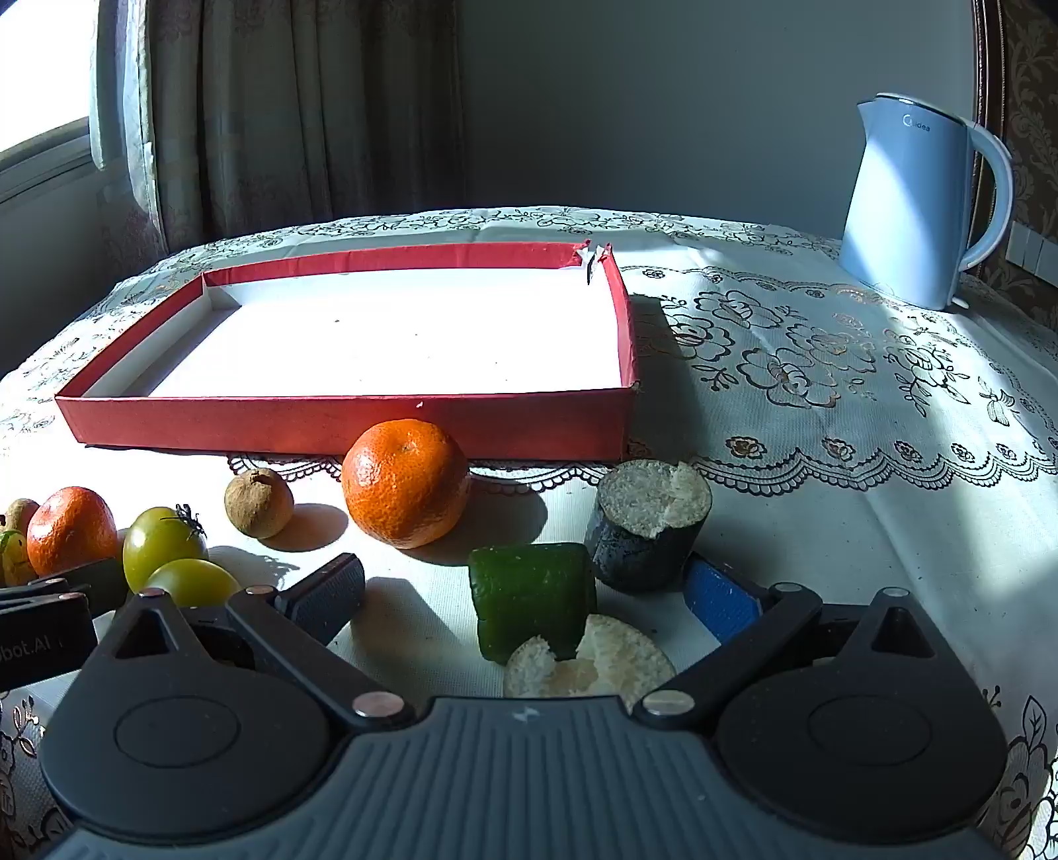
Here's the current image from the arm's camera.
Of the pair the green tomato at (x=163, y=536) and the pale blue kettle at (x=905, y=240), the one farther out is the pale blue kettle.
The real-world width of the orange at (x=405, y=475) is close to 0.042 m.
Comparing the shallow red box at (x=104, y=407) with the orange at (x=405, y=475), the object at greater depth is the shallow red box.
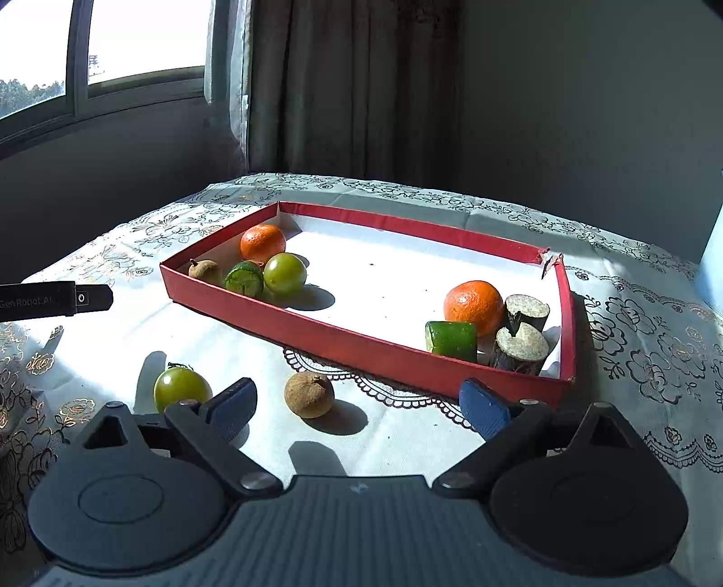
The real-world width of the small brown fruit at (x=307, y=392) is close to 0.026 m.
